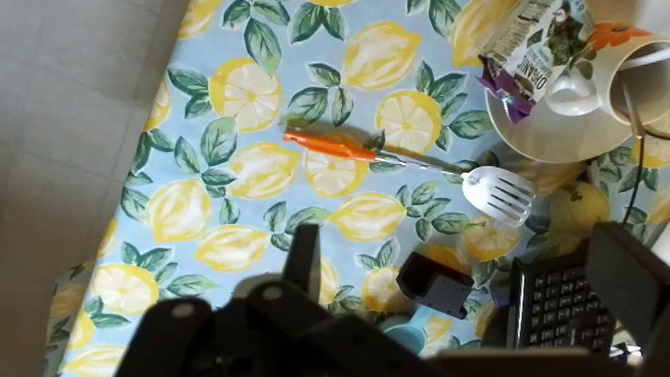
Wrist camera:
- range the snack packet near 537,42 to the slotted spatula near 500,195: 0.203 m
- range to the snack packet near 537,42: 0.457 m
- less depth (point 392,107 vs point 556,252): point 392,107
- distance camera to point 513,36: 0.457 m
